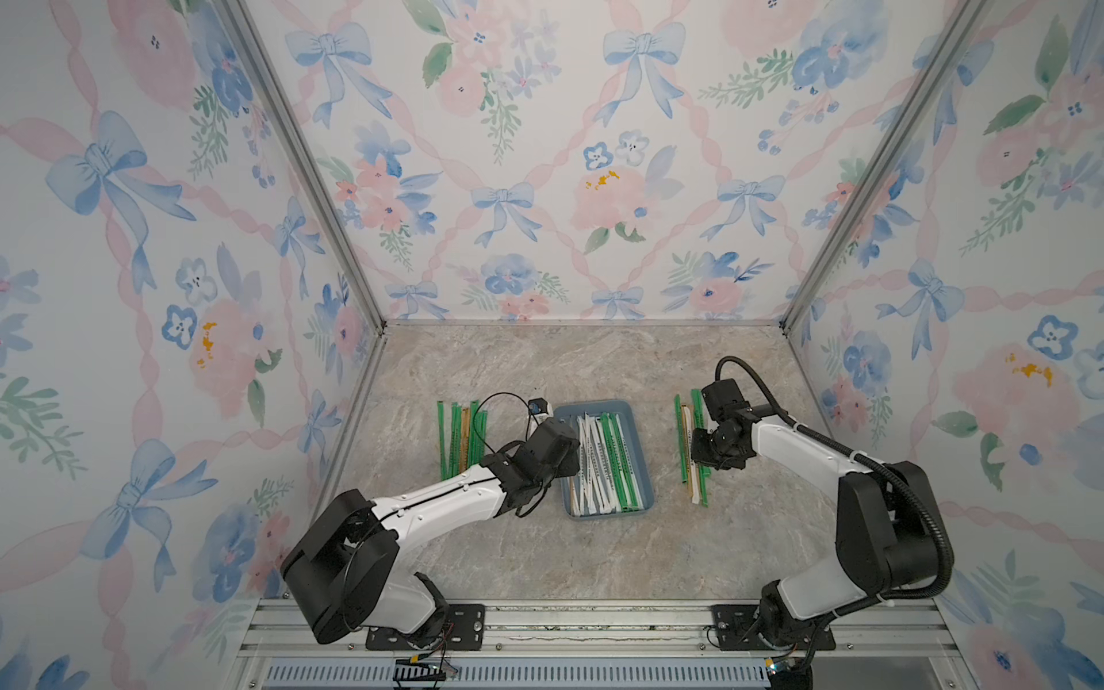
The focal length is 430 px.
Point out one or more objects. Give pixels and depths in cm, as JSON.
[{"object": "green wrapped straw in tray", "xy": [610, 429], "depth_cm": 100.5}]
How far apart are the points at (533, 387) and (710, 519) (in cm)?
50.6
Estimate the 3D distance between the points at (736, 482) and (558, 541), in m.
0.410
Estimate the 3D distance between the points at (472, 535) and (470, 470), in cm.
33.9
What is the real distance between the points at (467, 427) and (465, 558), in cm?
29.4
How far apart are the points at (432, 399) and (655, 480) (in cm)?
56.9
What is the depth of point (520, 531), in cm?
86.9
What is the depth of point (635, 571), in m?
0.823
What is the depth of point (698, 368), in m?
1.139
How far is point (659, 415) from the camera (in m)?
1.047
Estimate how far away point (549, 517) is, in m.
0.891
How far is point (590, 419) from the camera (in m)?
1.026
